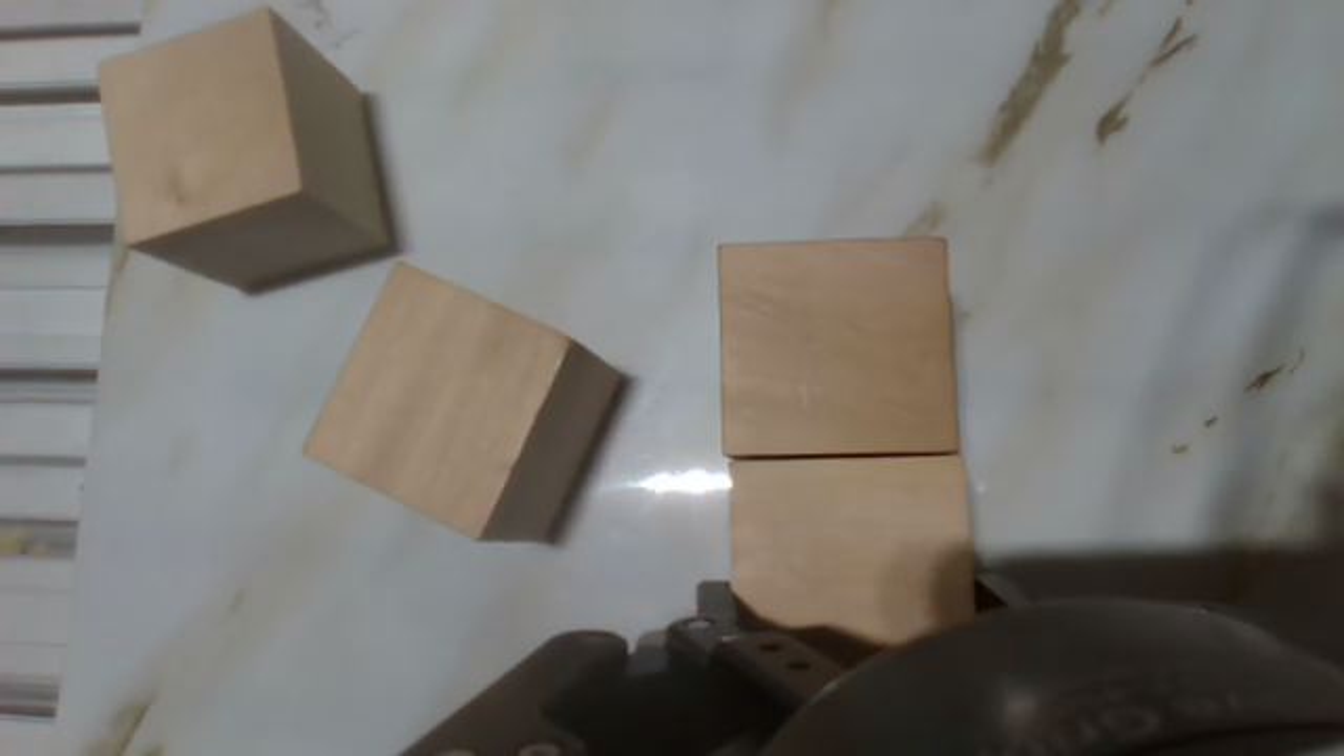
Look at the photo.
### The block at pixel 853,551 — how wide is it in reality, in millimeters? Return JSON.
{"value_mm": 50}

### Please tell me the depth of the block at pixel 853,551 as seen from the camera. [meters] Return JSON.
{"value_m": 0.198}

